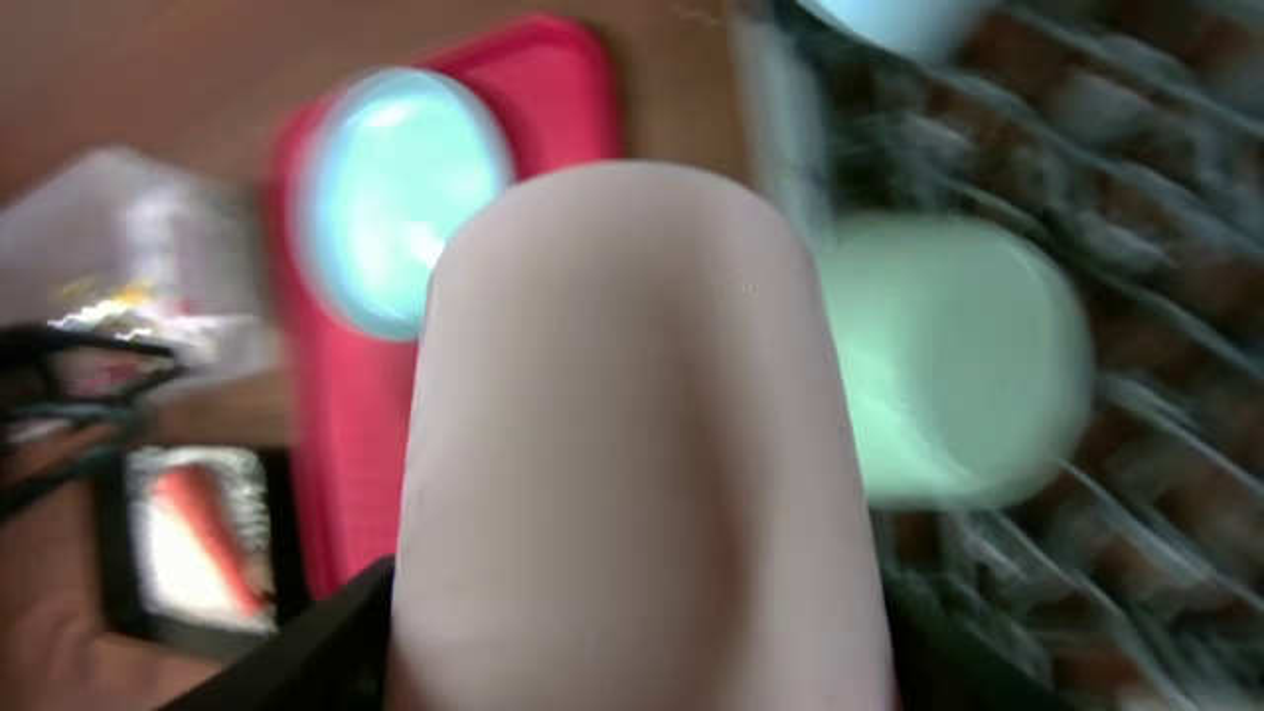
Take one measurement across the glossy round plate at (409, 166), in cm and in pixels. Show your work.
Physical span ≈ 18.8 cm
Opposite edges: (324, 301), (459, 82)
Apparent span = √((459 - 324)² + (301 - 82)²) = 257 px
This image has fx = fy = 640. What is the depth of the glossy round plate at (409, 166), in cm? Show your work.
Distance from the camera = focal length · physical span / apparent span = 640 · 18.8 / 257 = 46.8 cm
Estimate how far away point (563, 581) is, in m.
0.066
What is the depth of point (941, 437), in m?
0.210
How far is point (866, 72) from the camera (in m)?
0.315
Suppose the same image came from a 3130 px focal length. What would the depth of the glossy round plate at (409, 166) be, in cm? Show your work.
Distance from the camera = focal length · physical span / apparent span = 3130 · 18.8 / 257 = 229.0 cm
